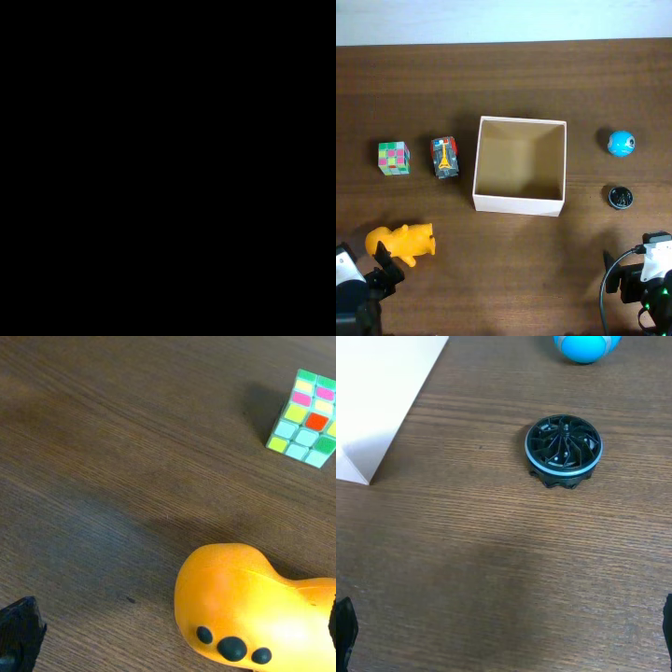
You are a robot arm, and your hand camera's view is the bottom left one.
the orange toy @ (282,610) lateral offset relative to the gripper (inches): 1.8 to the right
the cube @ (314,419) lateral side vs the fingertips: right
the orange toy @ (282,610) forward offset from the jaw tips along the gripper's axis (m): 0.039
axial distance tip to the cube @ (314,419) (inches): 7.4
